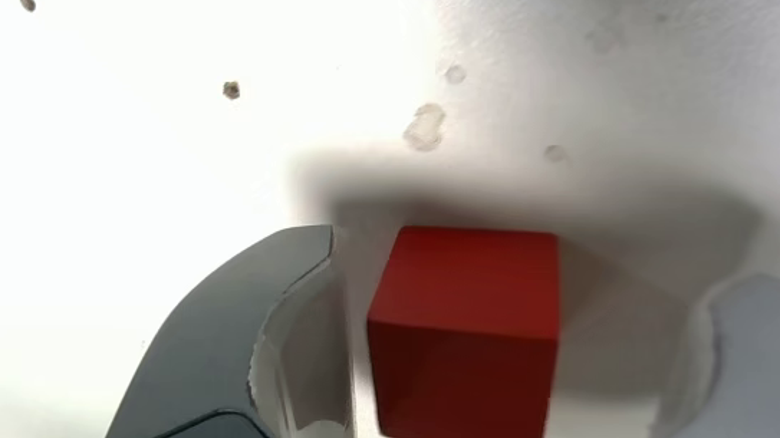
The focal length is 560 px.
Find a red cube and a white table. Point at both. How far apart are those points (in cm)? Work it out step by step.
Red cube: at (466, 333), depth ≈ 11.1 cm
White table: at (99, 154), depth ≈ 16.7 cm
Offset in the image plane ≈ 10.8 cm
Depth offset = 16.7 - 11.1 = 5.6 cm
Straight-line distance = √(offset in the image plane² + depth offset²) = √(10.8² + 5.6²) = 12.2 cm
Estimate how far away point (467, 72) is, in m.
0.12
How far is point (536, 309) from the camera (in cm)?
11.4
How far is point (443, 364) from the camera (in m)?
0.12
